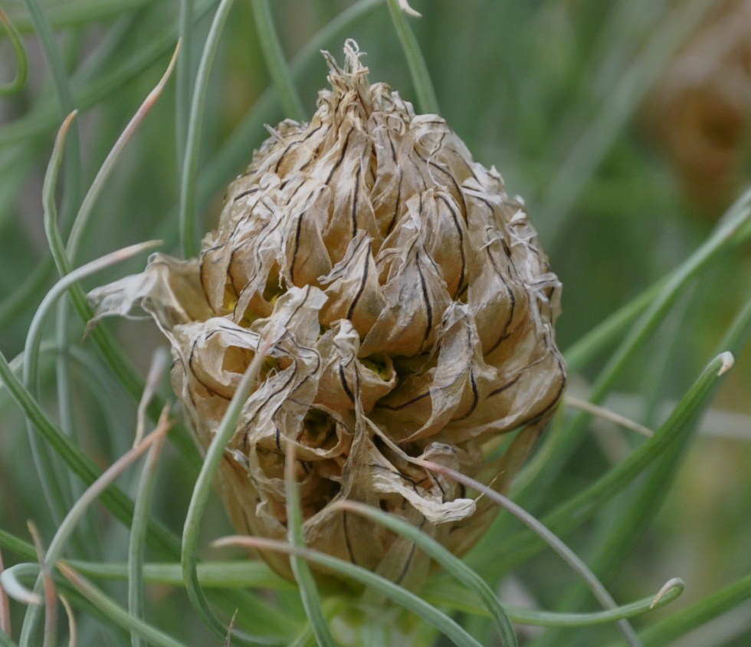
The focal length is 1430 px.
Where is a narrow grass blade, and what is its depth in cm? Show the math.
Position in the image: (553, 619)
Opposite edges: (424, 596), (670, 602)
Apparent span = √((670 - 424)² + (602 - 596)²) = 246 px
Real span ≈ 2.5 cm
Depth = focal length · real span / apparent span = 1430 · 2.5 / 246 = 14.5 cm
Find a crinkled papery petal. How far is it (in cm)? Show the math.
Position in the image: (441, 384)
Opposite edges: (398, 439), (477, 335)
Apparent span = √((477 - 398)² + (439 - 335)²) = 131 px
Real span ≈ 1.3 cm
Depth = focal length · real span / apparent span = 1430 · 1.3 / 131 = 14.2 cm
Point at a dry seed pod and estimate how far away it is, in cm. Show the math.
Position in the image: (362, 328)
Opposite edges: (350, 41), (377, 569)
Apparent span = √((377 - 350)² + (569 - 41)²) = 529 px
Real span ≈ 5.4 cm
Depth = focal length · real span / apparent span = 1430 · 5.4 / 529 = 14.6 cm
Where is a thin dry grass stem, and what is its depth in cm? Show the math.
Position in the image: (608, 415)
Opposite edges: (564, 397), (654, 434)
Apparent span = √((654 - 564)² + (434 - 397)²) = 97 px
Real span ≈ 1.1 cm
Depth = focal length · real span / apparent span = 1430 · 1.1 / 97 = 16.2 cm
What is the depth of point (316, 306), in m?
0.139
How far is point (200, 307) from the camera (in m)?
0.157
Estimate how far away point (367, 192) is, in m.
0.144
